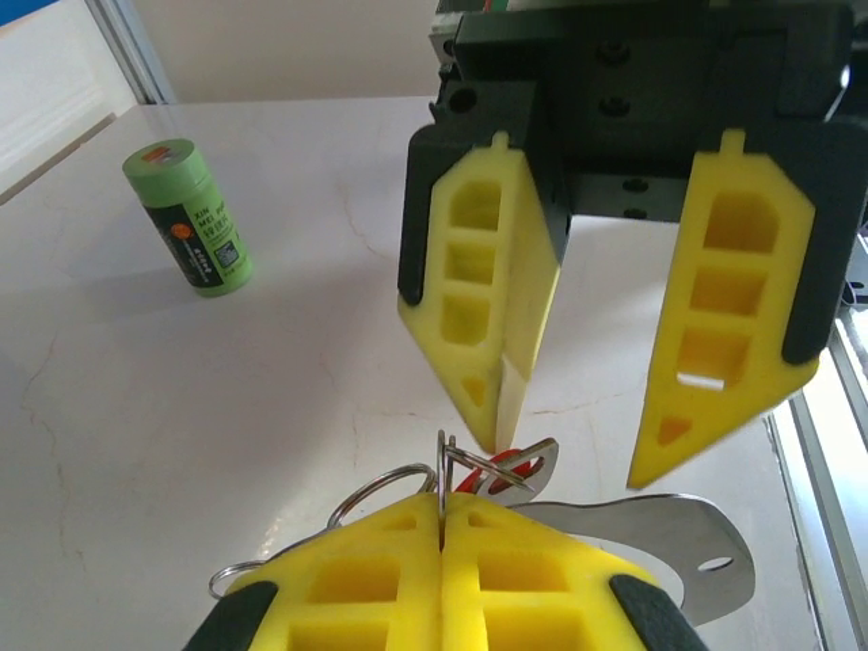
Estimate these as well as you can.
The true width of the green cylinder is 50mm.
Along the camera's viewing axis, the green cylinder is 340mm out.
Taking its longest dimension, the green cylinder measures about 113mm.
